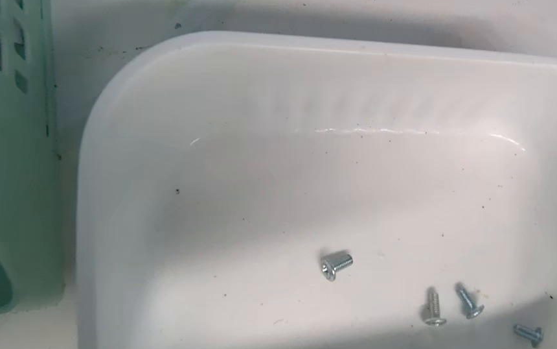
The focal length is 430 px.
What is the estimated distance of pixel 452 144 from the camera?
9.62 inches

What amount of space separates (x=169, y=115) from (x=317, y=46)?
0.073 metres

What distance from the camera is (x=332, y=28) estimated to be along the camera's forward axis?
25.2 centimetres

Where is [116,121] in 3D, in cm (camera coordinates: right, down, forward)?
(-5.4, -1.7, 17.3)

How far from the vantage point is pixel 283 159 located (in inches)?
9.29

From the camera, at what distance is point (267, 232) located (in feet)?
0.751

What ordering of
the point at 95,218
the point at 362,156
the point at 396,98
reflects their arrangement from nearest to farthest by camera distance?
the point at 95,218 < the point at 396,98 < the point at 362,156

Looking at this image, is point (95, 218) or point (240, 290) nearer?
point (95, 218)

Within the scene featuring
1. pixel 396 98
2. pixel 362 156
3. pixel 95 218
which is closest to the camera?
pixel 95 218

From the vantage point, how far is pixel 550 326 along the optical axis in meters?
0.230

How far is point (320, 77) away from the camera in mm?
203

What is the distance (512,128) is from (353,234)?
0.383 ft

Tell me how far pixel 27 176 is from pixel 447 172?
0.647ft

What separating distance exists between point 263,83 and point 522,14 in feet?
0.616

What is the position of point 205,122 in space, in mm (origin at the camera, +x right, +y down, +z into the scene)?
(-33, -23, 232)

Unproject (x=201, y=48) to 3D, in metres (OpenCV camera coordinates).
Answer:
(-0.027, -0.044, 0.181)

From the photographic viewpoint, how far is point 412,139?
243mm

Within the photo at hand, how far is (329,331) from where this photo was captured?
223 millimetres

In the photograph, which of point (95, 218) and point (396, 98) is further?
point (396, 98)

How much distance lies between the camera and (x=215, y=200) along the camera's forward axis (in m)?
0.230

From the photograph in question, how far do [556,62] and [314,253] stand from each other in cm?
15.0

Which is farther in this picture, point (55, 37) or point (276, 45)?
point (55, 37)

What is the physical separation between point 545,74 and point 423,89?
0.061 m
